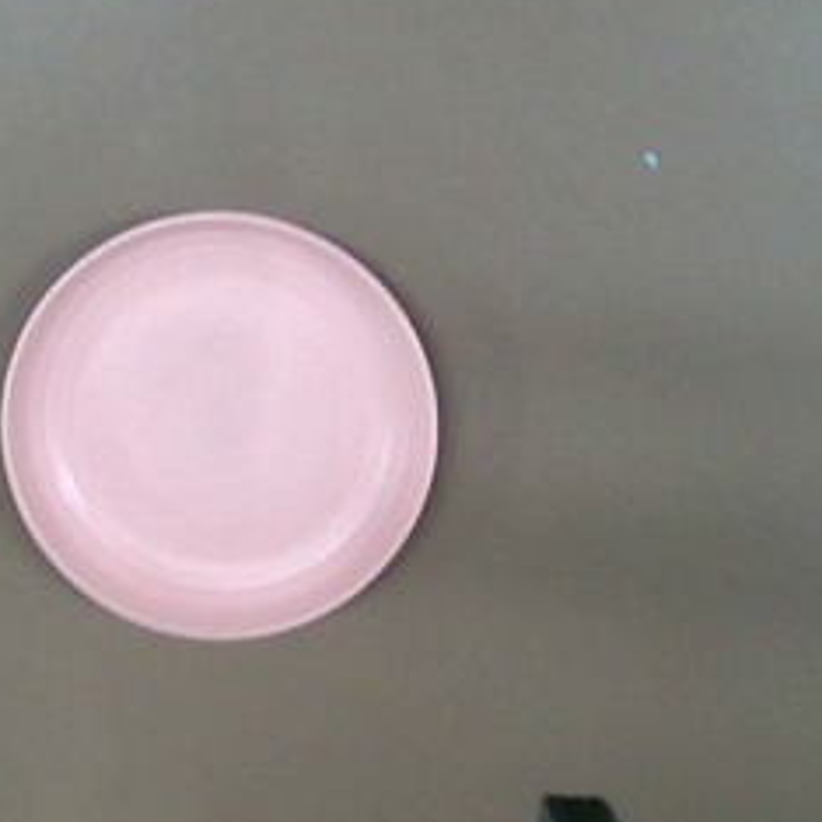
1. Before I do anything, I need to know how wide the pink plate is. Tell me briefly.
The span of the pink plate from edge to edge is 0.204 meters.
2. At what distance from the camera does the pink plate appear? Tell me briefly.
From the viewpoint of this photo, the pink plate is 0.643 meters away.
